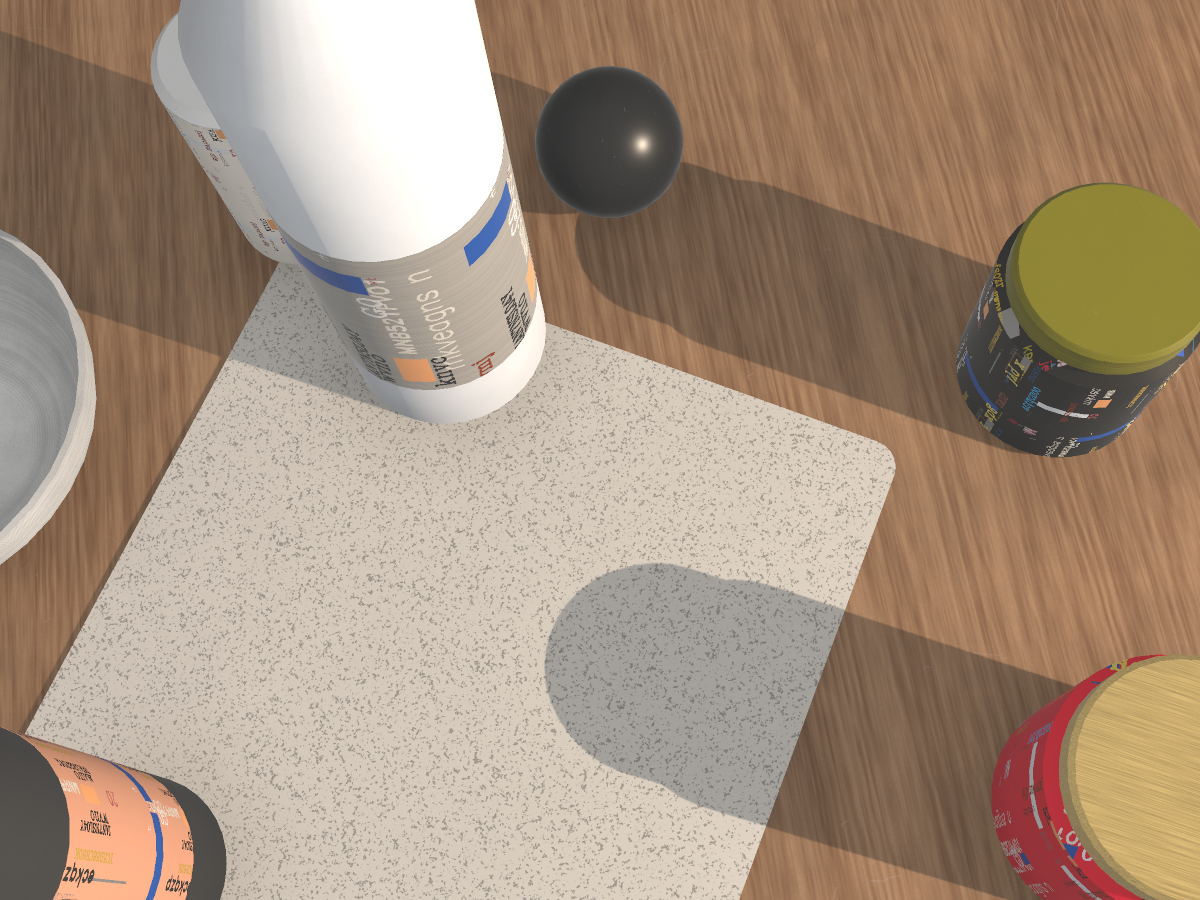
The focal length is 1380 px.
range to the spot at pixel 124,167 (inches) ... 26.3
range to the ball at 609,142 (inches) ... 23.1
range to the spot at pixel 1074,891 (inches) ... 18.9
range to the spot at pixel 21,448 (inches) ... 24.3
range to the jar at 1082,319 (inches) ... 19.8
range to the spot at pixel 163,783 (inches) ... 20.9
